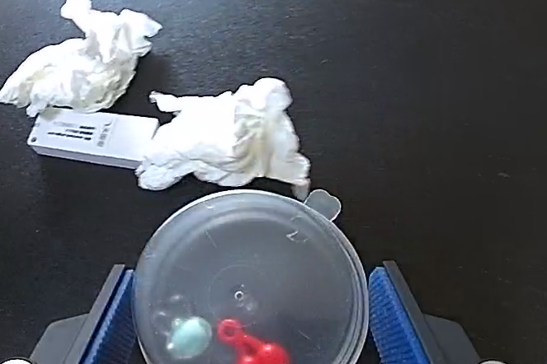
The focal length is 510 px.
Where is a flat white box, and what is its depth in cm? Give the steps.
Position in the image: (90, 138)
Opposite edges: (87, 163), (96, 113)
Span in pixels = √((96 − 87)² + (163 − 113)²) = 51 px
True span ≈ 2.1 cm
Depth = focal length × true span ÷ span in pixels = 510 × 2.1 ÷ 51 = 21.0 cm
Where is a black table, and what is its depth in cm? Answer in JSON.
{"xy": [498, 46], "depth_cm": 20.9}
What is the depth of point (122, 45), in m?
0.206
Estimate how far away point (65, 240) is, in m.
0.190
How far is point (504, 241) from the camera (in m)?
0.169
